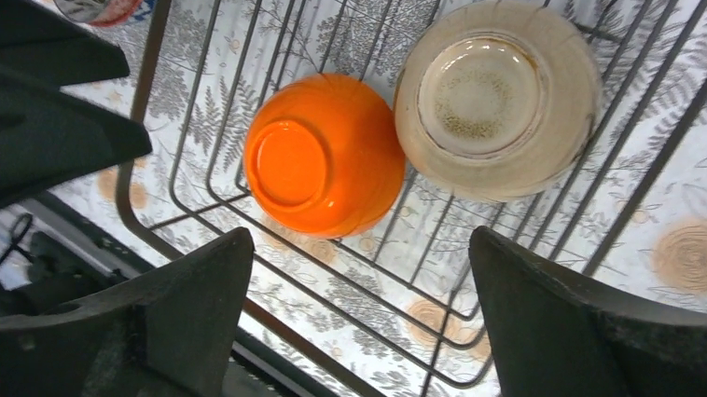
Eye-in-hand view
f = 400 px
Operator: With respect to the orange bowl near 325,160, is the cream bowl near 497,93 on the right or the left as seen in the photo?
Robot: right
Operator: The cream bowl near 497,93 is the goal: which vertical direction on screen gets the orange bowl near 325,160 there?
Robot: up
